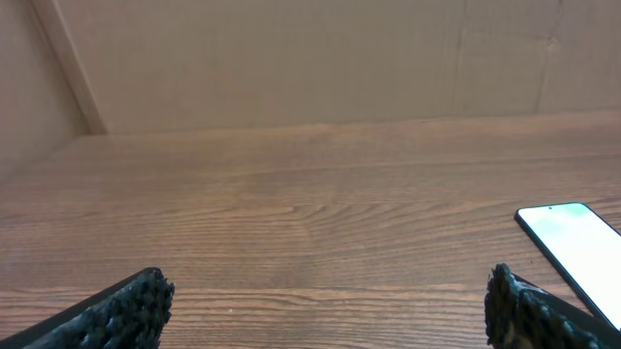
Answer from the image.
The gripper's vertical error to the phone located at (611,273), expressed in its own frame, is 13.2 cm down.
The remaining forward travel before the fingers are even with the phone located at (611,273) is 14.2 cm.
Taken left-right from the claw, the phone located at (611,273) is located 23.6 cm right.
